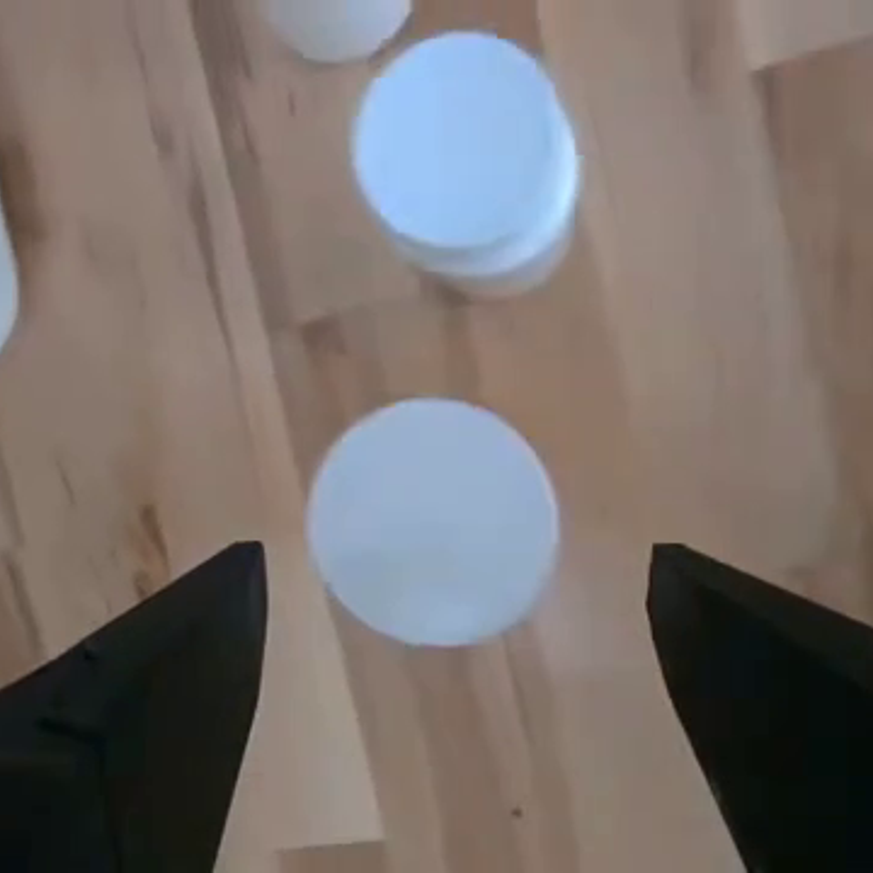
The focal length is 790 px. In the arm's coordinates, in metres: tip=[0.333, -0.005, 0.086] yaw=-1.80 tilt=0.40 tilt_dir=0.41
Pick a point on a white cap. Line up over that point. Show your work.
White cap: at (432, 512)
Where the gripper would land: (497, 535)
Offset right in the image ≈ -0.011 m
Offset up in the image ≈ 0.005 m
Image right, in the arm's axes = (cos(yaw), sin(yaw)) = (cos(-1.80), sin(-1.80)) = (-0.227, -0.974)
Image up, in the arm's axes = (-sin(yaw), cos(yaw)) = (0.974, -0.227)
Move = offset right × image right + offset up × image up = -0.011 × (-0.227, -0.974) + 0.005 × (0.974, -0.227) = (0.007, 0.010) m
Goal = tip + move = (0.333, -0.005) + (0.007, 0.010) = (0.340, 0.005) m
Length of the move = √(0.007² + 0.010²) = 0.012 m
Lined up to begin with (within 0.02 m)? 0.012 < 0.02, so yes
